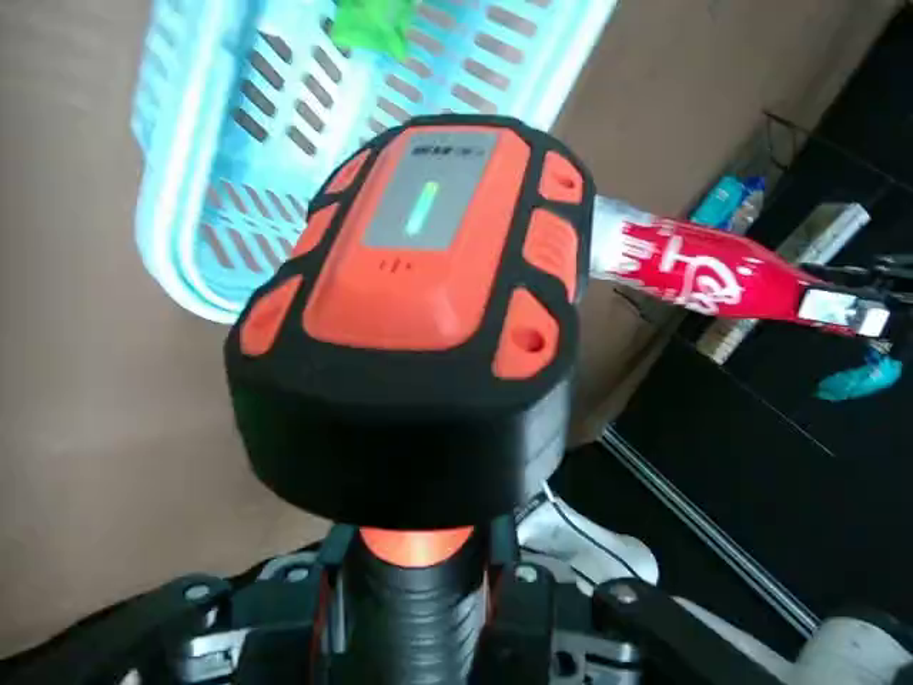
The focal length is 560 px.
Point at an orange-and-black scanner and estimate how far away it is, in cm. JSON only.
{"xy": [401, 360], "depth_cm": 9.5}
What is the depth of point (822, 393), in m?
1.018
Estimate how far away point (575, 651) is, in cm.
9.7
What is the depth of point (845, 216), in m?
0.950
